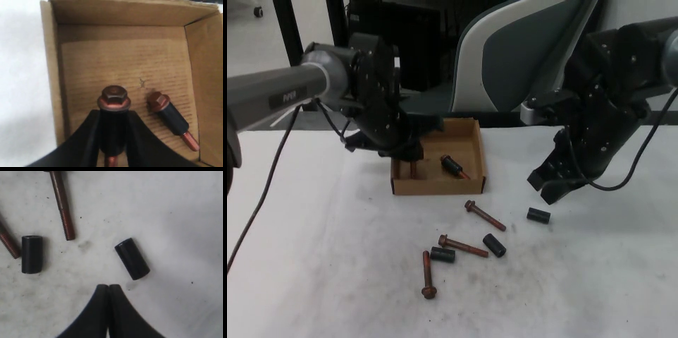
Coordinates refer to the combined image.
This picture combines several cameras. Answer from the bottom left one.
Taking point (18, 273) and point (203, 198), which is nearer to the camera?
point (203, 198)

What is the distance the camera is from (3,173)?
0.640 ft

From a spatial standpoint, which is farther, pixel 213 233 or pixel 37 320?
pixel 37 320

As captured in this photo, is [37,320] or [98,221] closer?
[98,221]

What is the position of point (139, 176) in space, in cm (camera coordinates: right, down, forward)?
(2.5, -6.9, 17.6)

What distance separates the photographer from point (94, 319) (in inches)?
3.17

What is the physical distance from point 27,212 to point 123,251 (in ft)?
0.341

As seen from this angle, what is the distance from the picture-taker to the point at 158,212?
0.179 metres

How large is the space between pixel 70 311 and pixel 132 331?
14.4 centimetres

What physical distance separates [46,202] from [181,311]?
161 mm

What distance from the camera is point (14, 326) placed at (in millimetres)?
217

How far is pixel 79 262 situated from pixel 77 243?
0.76 inches

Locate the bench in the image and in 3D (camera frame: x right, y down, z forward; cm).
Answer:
[183, 207], at (6.2, -4.1, 17.5)

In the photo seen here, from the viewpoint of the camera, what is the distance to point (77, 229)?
0.192m

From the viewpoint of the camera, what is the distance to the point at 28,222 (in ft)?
0.652

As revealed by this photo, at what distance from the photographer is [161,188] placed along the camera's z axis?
17.5 cm

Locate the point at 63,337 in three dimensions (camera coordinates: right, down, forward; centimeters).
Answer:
(-1.6, 2.7, 6.8)

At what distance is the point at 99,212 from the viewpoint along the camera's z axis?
187 mm
